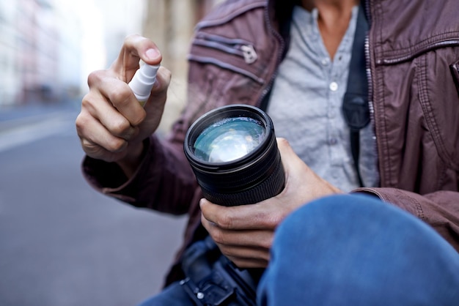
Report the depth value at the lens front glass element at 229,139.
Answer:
About 616 millimetres.
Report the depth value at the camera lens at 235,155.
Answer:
About 595 millimetres.
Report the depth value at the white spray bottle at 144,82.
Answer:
About 641 millimetres.
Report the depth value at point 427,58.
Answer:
About 704 millimetres.
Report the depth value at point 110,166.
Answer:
About 791 millimetres.
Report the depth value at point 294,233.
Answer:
About 458 millimetres.
